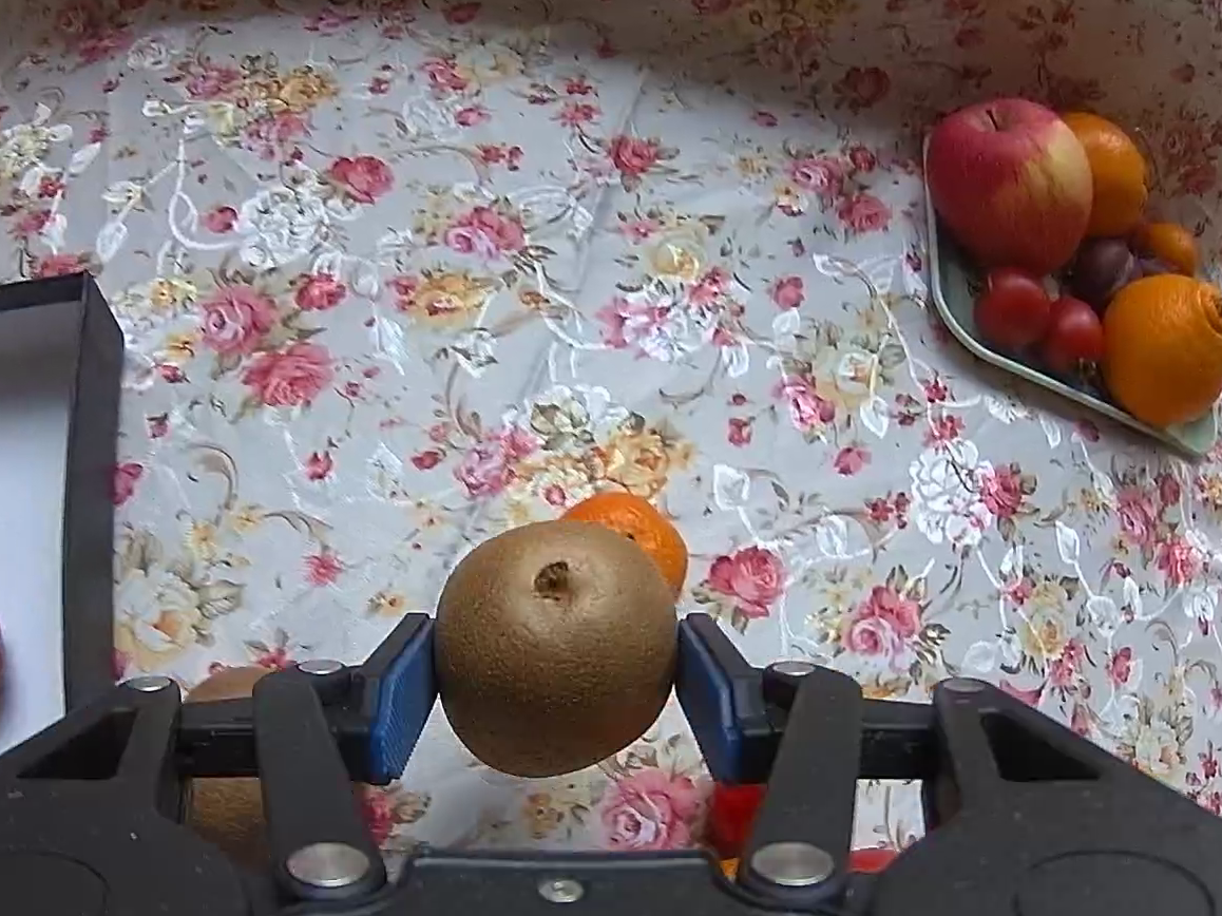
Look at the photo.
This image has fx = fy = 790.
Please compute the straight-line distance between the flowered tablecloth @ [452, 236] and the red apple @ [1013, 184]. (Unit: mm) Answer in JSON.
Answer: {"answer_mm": 223}
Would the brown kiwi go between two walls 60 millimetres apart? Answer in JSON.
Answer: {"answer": true}
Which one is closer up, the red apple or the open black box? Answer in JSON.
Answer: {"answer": "open black box"}
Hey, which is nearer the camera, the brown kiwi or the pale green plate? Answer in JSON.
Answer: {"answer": "brown kiwi"}
